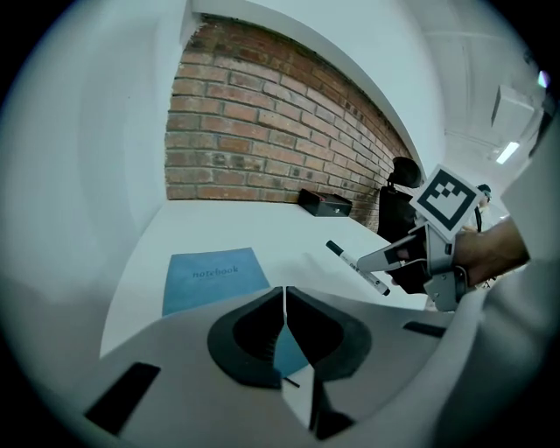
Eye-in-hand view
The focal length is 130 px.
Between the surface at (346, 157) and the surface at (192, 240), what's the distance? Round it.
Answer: About 31 inches.
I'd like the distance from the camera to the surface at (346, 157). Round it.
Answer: About 26 inches.
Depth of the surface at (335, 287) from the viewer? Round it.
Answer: About 9 inches.
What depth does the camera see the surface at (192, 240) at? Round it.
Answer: About 10 inches.
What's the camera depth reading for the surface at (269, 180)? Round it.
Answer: About 21 inches.
